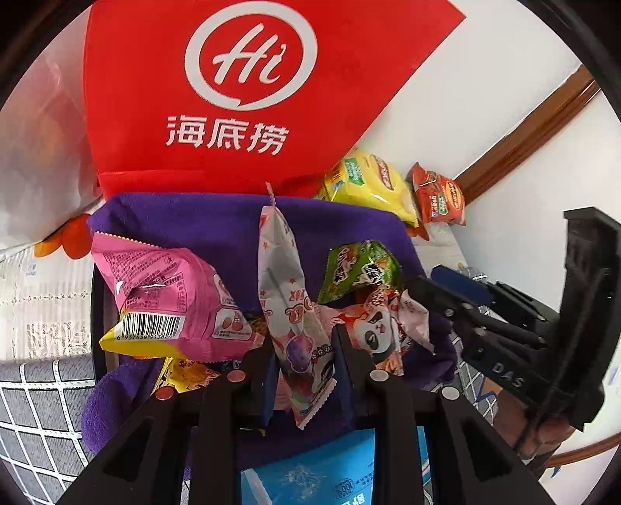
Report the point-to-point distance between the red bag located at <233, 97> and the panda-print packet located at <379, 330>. 193 millimeters
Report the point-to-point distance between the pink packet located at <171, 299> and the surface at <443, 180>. 526 millimeters
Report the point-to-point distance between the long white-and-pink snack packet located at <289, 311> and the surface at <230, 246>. 134 millimeters
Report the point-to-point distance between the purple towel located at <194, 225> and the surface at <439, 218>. 431 millimeters
